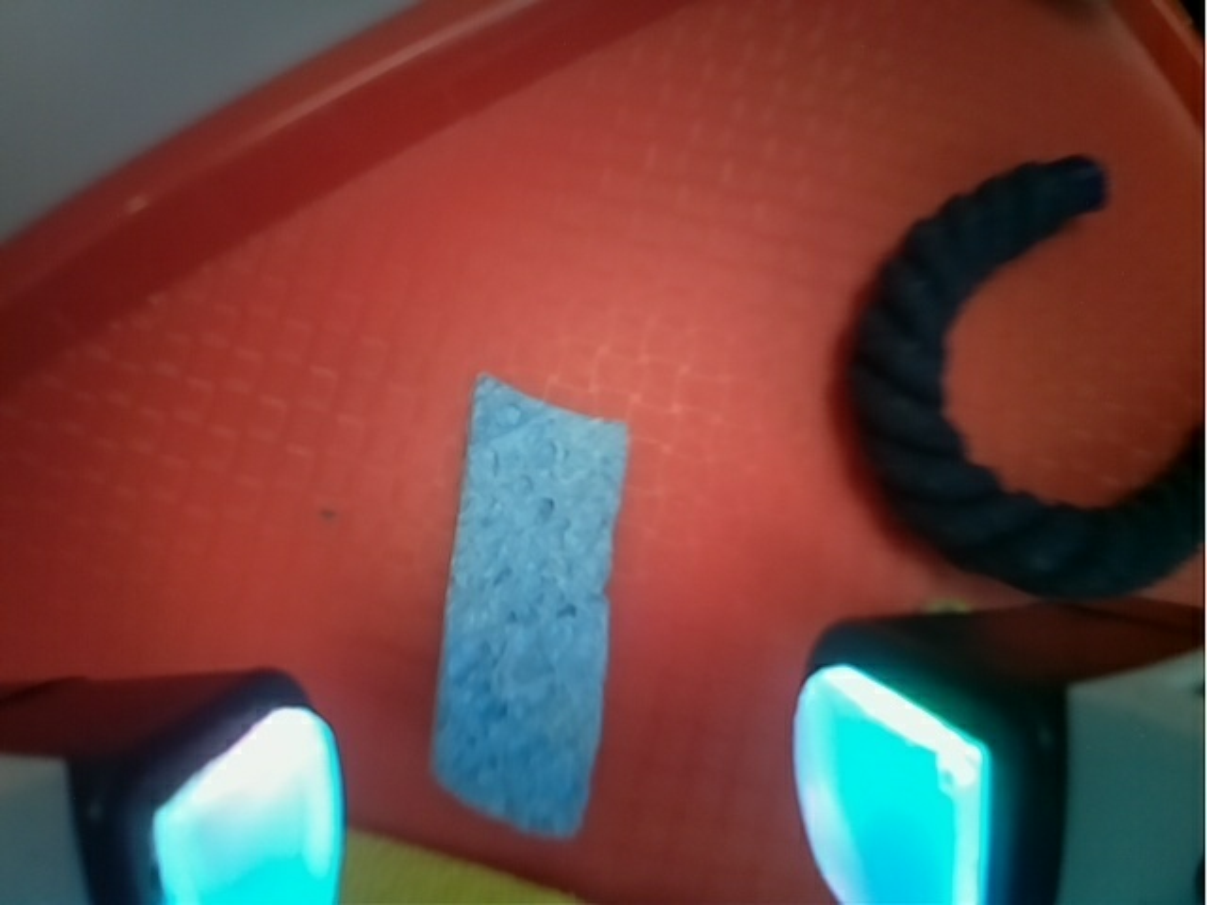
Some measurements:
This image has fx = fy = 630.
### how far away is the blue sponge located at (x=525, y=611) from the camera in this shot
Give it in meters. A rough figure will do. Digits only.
0.10

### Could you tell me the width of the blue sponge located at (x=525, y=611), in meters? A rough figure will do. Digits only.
0.03

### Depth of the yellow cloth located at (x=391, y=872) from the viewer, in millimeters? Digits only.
109

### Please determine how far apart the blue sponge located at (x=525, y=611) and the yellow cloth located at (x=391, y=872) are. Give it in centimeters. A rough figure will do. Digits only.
6

